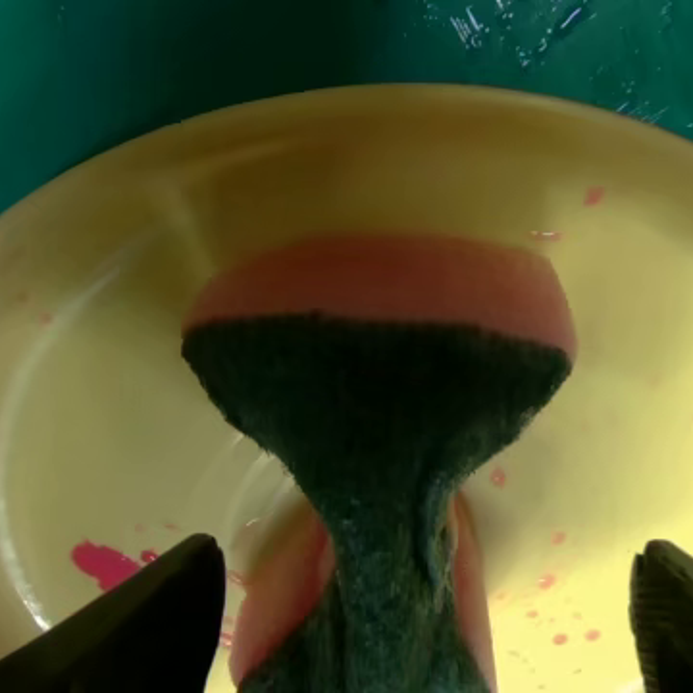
1. what move, relative to the hand itself, reaches the sponge
Give it in meters. Roughly is fine.
Move 0.00 m to the left, 0.04 m up and 0.00 m back.
